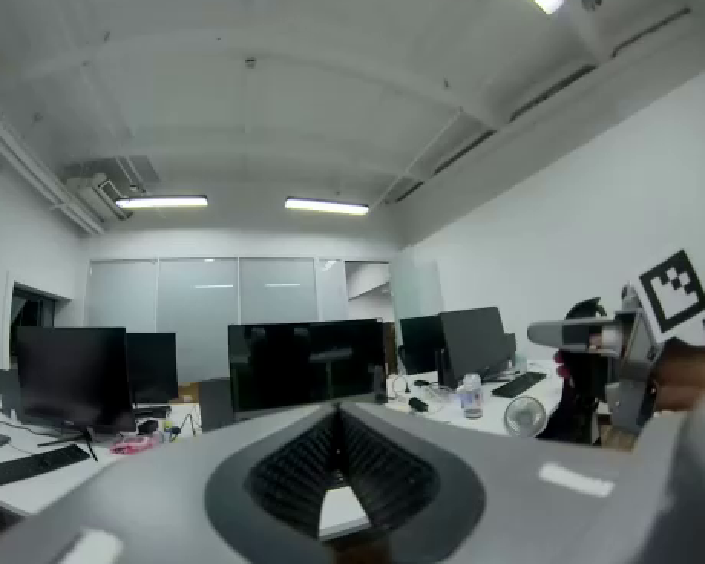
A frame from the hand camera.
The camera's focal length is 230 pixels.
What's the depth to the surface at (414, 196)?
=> About 4.08 meters.
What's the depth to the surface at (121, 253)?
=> About 2.39 meters.
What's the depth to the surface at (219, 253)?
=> About 3.01 meters.
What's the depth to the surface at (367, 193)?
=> About 4.18 meters.
